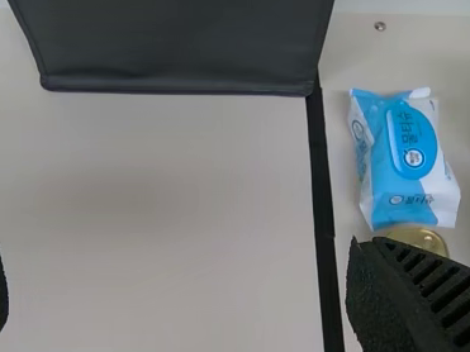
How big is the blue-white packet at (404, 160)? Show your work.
True size: about 12.8 cm
Edge pixels: (396, 93), (413, 223)
Apparent size = sqrt((413 - 396)^2 + (223 - 93)^2) = 131 px
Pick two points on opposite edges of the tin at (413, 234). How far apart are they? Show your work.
True size: about 4.6 cm
Edge pixels: (394, 228), (446, 246)
Apparent size = sqrt((446 - 394)^2 + (246 - 228)^2) = 55 px
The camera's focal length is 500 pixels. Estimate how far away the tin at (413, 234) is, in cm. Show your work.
Depth = focal length * true size / apparent size = 500 * 4.6 / 55 = 41.8 cm
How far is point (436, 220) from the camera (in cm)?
45.7
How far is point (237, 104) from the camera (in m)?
0.539
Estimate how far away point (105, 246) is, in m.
0.468
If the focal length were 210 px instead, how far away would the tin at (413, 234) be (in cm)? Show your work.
Depth = focal length * true size / apparent size = 210 * 4.6 / 55 = 17.6 cm
